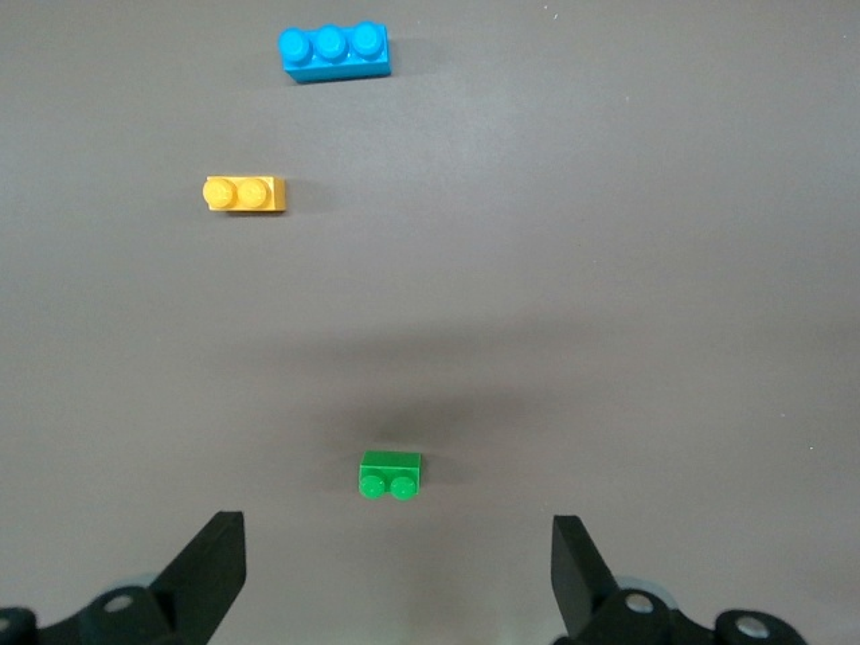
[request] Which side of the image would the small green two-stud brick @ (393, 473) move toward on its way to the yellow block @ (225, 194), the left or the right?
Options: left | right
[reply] left
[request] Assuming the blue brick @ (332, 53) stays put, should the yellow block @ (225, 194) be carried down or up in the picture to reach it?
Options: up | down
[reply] up
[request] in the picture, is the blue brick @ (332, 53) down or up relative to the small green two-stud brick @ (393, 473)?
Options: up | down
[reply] up
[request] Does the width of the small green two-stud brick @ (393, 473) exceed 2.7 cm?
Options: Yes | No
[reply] Yes
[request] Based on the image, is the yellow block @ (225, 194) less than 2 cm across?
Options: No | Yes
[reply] No
